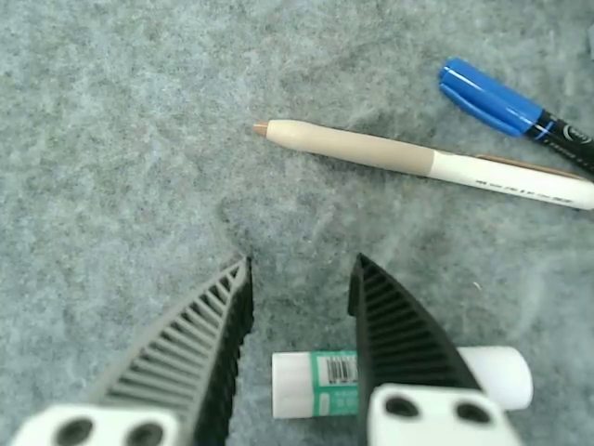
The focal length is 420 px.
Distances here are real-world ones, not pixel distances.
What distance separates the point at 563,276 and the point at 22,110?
9.08 inches

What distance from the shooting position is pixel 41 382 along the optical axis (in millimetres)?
158

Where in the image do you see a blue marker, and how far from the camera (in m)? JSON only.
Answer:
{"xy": [500, 100], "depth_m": 0.166}

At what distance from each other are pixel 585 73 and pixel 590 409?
137 millimetres

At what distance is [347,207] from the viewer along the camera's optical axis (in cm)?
17.1

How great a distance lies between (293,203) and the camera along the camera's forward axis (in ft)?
0.559

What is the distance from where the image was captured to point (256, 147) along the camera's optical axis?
174mm

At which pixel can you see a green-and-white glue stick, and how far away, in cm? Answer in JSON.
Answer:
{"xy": [311, 383], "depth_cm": 14.1}

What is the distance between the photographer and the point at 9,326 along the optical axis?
0.160 m

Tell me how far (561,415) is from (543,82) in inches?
5.30

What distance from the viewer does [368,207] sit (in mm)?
171

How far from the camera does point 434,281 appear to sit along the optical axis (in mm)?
167

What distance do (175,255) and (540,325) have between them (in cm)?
14.5

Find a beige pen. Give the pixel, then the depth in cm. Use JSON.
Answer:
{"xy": [371, 150], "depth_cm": 16.3}

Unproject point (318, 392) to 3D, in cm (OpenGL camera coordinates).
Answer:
(0.7, -5.5, -14.0)

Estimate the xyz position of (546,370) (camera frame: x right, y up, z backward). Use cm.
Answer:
(9.5, -5.5, -16.1)

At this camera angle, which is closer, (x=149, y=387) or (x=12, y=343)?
(x=149, y=387)

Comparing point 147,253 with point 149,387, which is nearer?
point 149,387

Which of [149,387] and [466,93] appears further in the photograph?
[466,93]

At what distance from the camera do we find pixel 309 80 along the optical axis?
179 mm
